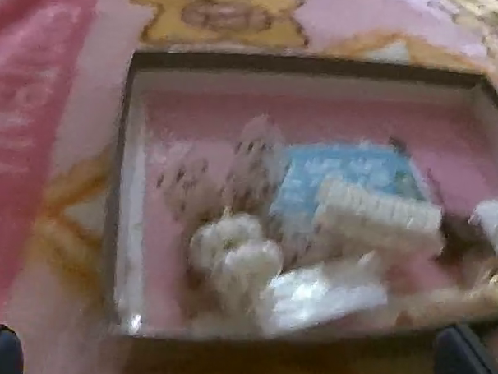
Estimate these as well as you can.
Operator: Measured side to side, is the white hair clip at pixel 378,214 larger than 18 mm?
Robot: Yep
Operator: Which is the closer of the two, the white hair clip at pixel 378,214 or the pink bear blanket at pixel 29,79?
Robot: That would be the white hair clip.
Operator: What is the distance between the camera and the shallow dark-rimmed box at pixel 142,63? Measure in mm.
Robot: That's 365 mm.
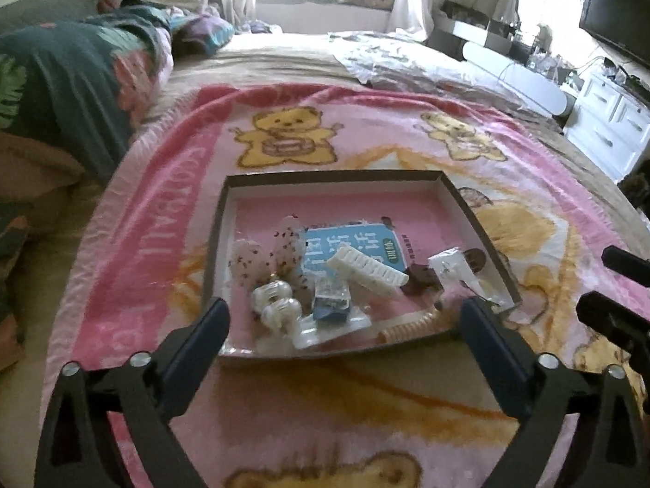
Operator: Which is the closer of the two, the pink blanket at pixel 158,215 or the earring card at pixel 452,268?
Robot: That would be the earring card.
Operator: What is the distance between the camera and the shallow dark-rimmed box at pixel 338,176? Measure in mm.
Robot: That's 372 mm.
